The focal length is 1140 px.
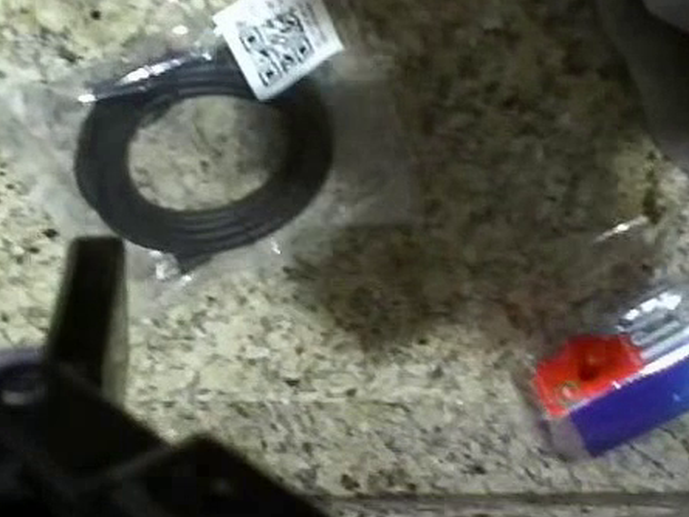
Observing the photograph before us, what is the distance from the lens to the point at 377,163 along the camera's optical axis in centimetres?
61.8

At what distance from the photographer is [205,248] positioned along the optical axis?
617 mm

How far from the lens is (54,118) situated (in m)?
0.550

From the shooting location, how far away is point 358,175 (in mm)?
620

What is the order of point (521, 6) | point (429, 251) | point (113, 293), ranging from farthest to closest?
1. point (429, 251)
2. point (521, 6)
3. point (113, 293)

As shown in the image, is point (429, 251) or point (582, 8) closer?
point (582, 8)

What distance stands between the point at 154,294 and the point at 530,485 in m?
0.263

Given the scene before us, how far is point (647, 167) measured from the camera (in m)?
0.662

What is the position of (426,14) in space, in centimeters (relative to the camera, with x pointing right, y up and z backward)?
(4.0, 12.1, -56.3)

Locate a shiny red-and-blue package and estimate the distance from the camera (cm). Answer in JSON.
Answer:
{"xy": [640, 386], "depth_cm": 71.6}

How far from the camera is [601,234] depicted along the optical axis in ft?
2.262

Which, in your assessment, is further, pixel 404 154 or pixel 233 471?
pixel 404 154

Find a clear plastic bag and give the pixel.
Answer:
(369,174)

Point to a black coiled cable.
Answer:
(189, 232)

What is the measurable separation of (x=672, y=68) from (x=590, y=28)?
0.164ft

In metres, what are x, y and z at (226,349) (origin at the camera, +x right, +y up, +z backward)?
(-0.072, -0.054, -0.686)

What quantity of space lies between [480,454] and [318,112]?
26.6 centimetres

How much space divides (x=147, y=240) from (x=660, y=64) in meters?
0.274

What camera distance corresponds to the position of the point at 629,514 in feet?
2.367

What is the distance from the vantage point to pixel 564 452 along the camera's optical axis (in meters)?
0.749
